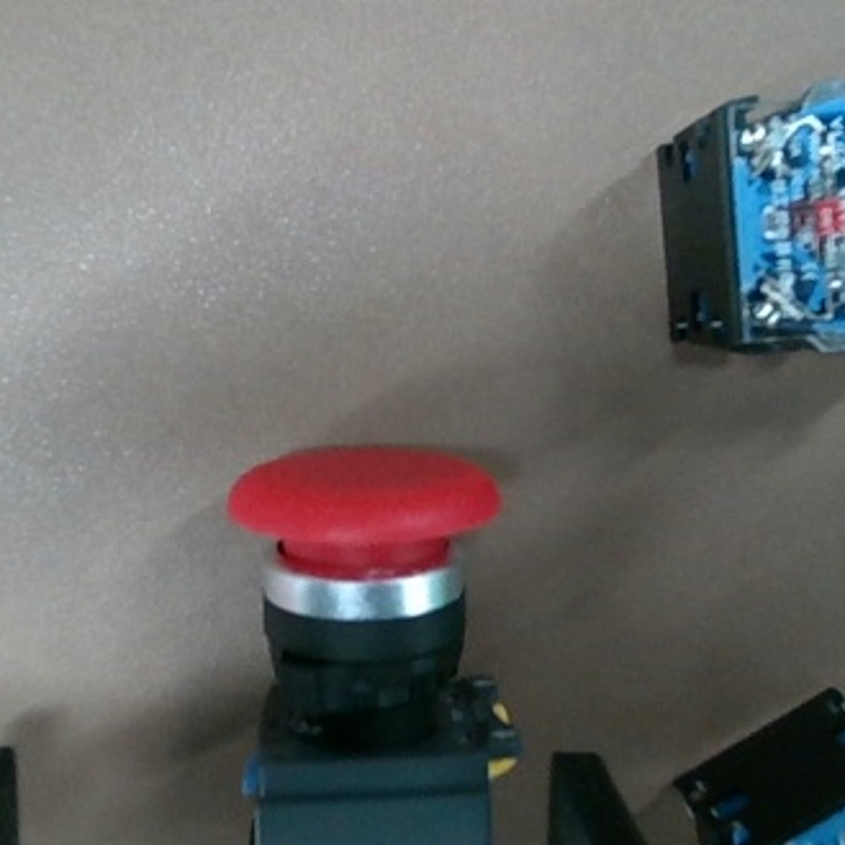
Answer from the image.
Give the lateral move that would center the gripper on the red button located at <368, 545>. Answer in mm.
Right: 13 mm

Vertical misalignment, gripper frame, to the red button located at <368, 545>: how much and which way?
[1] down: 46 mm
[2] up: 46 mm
[2] up: 46 mm

